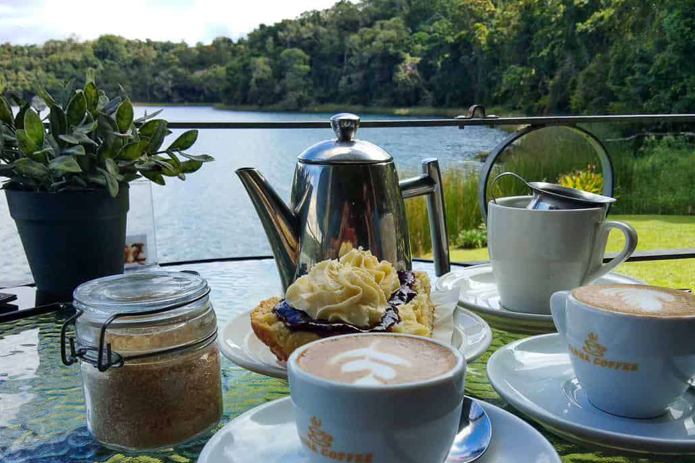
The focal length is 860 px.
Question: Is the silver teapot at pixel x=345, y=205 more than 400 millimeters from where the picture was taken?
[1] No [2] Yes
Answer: [2] Yes

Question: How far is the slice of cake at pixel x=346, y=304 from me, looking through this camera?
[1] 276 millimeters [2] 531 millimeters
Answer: [2] 531 millimeters

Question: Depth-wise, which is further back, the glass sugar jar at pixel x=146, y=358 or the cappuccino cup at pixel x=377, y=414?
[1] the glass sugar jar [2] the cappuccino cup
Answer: [1] the glass sugar jar

